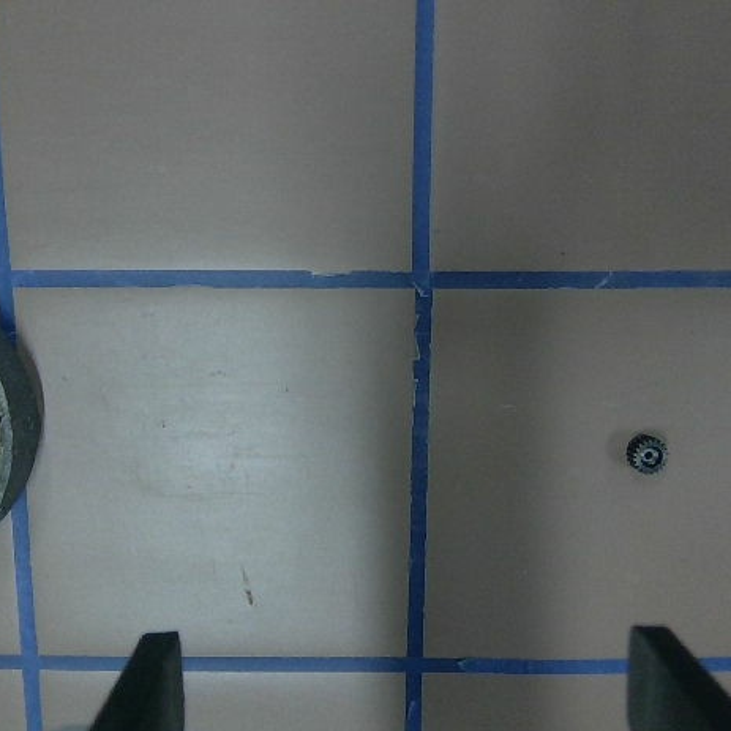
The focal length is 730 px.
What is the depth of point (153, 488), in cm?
44.2
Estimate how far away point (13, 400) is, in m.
0.411
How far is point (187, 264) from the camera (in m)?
0.418
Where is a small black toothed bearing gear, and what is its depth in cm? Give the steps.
Position in the image: (646, 450)
Endpoints: (627, 454), (667, 454)
Apparent size = 667 - 627 = 40 px
Real size ≈ 2.3 cm
Distance from the camera = focal length * real size / apparent size = 730 * 2.3 / 40 = 42.0 cm
